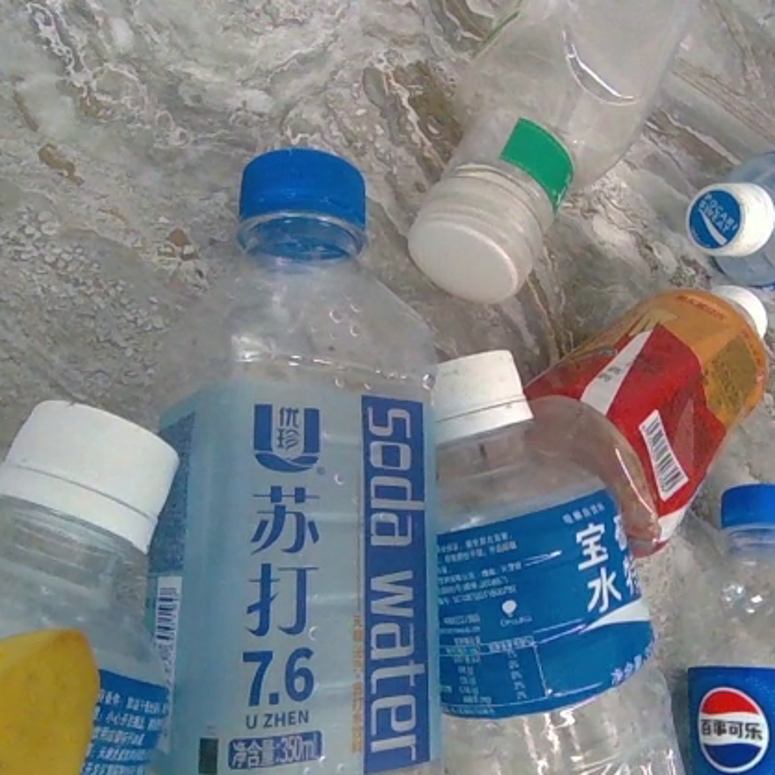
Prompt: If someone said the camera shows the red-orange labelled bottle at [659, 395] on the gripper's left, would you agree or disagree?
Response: disagree

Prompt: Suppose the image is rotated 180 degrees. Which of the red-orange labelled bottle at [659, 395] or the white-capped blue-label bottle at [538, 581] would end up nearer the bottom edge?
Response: the red-orange labelled bottle

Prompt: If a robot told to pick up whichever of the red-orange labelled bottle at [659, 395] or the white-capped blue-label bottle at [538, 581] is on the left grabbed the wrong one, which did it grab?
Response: the red-orange labelled bottle

